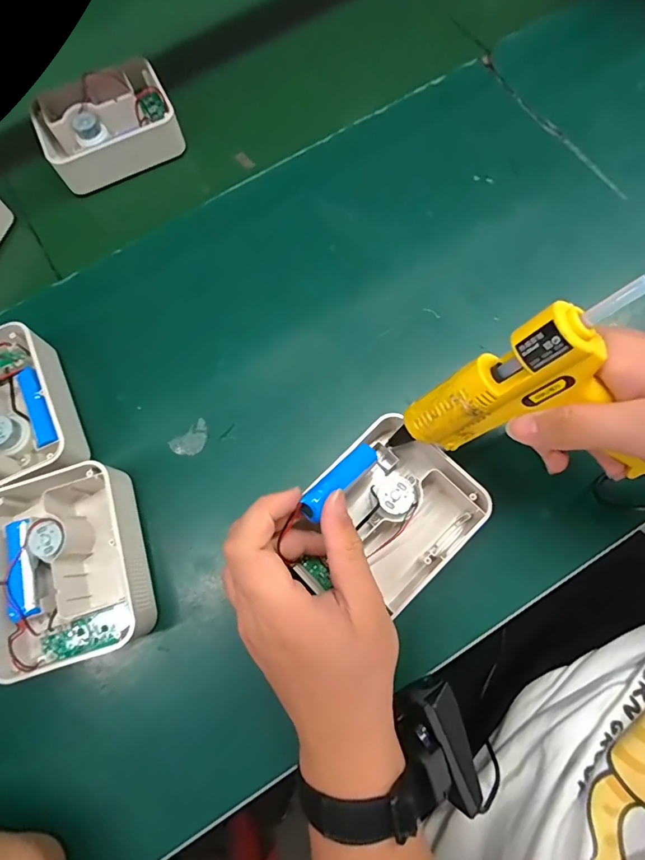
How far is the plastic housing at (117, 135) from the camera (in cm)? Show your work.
Endpoints: (43, 154), (170, 101)
Physical span ≈ 13.8 cm
Span in the image = √((170 - 43)² + (154 - 101)²) = 138 px
Focal length ≈ 450 px
Distance from the camera = focal length · physical span / span in the image = 450 · 13.8 / 138 = 45.0 cm
